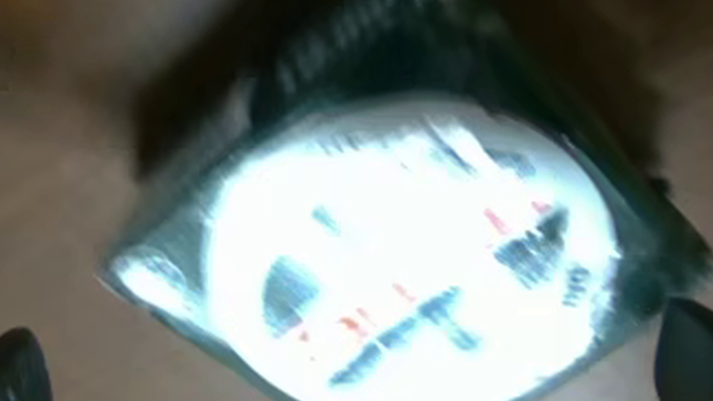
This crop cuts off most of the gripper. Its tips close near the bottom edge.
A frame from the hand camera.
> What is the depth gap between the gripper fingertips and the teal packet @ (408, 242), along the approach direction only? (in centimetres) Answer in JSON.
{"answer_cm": 0.8}
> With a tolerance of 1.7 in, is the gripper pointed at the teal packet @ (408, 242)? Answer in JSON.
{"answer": true}
